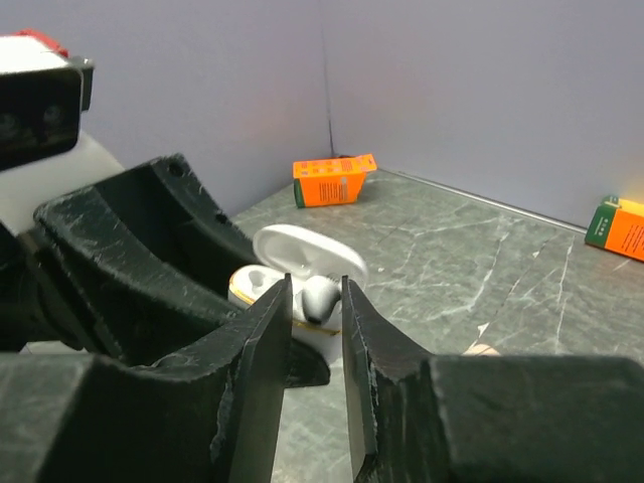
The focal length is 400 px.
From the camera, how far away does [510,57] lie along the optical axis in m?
0.645

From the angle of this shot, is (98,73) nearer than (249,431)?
No

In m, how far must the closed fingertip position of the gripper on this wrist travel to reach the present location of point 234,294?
0.034

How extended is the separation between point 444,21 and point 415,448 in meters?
0.778

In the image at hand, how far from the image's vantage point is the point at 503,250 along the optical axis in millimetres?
649

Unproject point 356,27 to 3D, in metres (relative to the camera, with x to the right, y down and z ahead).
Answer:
(0.055, -0.426, 0.792)

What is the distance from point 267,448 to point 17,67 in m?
0.152

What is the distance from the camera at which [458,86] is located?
0.725 metres

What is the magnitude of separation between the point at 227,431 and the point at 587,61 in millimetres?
717

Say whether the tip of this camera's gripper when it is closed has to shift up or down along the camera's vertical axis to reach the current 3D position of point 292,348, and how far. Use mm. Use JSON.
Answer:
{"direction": "down", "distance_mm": 23}

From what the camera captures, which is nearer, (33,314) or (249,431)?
(249,431)

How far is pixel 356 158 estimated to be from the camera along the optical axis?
2.639ft

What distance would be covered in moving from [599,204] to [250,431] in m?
0.771

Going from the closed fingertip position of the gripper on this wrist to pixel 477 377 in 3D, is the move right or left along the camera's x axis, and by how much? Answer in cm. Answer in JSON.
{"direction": "right", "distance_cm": 1.8}

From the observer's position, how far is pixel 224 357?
0.076m

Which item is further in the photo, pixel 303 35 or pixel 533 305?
pixel 303 35

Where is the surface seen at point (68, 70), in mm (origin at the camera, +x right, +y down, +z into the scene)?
(-101, -65, 152)

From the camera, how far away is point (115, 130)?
0.597m

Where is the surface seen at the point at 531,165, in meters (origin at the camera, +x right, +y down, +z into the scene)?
(0.368, -0.134, 0.715)

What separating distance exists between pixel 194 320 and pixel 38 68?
108 millimetres

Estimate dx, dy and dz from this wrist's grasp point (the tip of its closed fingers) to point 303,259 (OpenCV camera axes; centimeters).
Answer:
(-0.6, -1.0, 2.1)

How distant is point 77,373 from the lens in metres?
0.033

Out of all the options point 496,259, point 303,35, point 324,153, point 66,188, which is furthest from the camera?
point 324,153

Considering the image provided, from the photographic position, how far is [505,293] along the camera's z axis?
57.1 cm

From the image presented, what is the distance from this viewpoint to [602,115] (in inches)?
23.79

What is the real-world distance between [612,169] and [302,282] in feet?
2.214

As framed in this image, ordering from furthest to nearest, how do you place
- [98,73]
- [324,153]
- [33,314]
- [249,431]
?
[324,153], [98,73], [33,314], [249,431]
